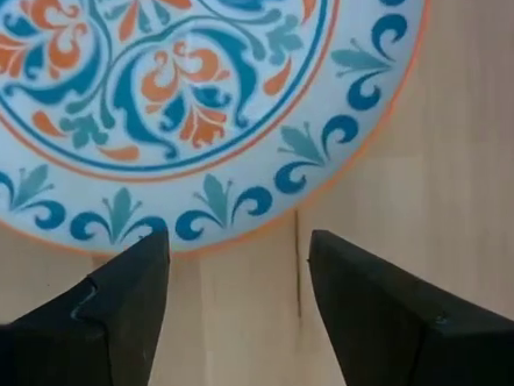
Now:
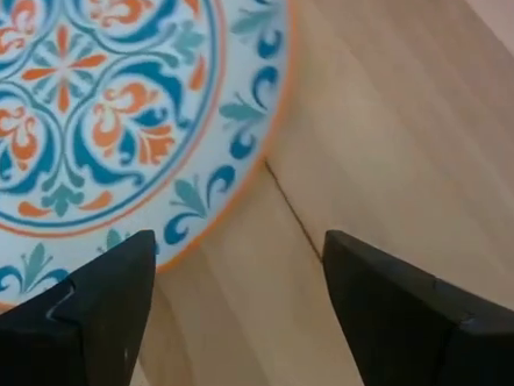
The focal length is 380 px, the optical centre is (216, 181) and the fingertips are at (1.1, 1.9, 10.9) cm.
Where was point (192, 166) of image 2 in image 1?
[230, 170]
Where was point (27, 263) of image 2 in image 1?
[24, 179]
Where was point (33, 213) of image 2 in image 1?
[47, 129]
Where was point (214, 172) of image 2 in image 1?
[250, 189]
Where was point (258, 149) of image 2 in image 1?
[304, 194]
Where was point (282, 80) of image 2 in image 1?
[357, 142]
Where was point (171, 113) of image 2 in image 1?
[234, 104]
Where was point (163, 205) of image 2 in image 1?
[186, 192]
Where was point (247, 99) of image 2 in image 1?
[314, 136]
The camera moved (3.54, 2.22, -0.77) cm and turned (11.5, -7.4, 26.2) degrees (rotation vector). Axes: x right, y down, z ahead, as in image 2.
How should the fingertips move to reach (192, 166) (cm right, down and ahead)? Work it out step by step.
In image 1: (230, 170)
Lens distortion: small
With the camera's turn undone = (230, 170) rotated by (-11.5, 7.4, -26.2) degrees = (290, 228)
Parallax in x = 290 - 192 = 98 px
Pixels from centre = 290 - 216 = 74 px
Depth = (focal length * move right - pixels from centre * move ahead) / parallax = (380 * 3.54 - 74 * (-0.77)) / 98 = (1345.2 - (-56.98)) / 98 = 1402.18 / 98 = 14.3 cm
Right of the camera = (x - centre x) * depth / focal length = (192 - 216) * 14.3 / 380 = -0.9 cm
Down from the camera = (y - centre y) * depth / focal length = (166 - 181) * 14.3 / 380 = -0.6 cm
From the fingertips = (right, down, depth) - fingertips = (-0.9, -0.6, 14.3) - (1.1, 1.9, 10.9) = (-2.0, -2.5, 3.4) cm
Between the fingers? no
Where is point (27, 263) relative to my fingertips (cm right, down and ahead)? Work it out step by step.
In image 1: (24, 179)
Lens distortion: small
With the camera's turn undone = (24, 179) rotated by (-11.5, 7.4, -26.2) degrees = (110, 326)
Parallax in x = 110 - 27 = 83 px
Pixels from centre = 110 - 216 = -106 px
Depth = (focal length * move right - pixels from centre * move ahead) / parallax = (380 * 3.54 - (-106) * (-0.77)) / 83 = (1345.2 - 81.62) / 83 = 1263.58 / 83 = 15.2 cm
Right of the camera = (x - centre x) * depth / focal length = (27 - 216) * 15.2 / 380 = -7.6 cm
Down from the camera = (y - centre y) * depth / focal length = (263 - 181) * 15.2 / 380 = 3.3 cm
From the fingertips = (right, down, depth) - fingertips = (-7.6, 3.3, 15.2) - (1.1, 1.9, 10.9) = (-8.7, 1.4, 4.3) cm
Between the fingers? no
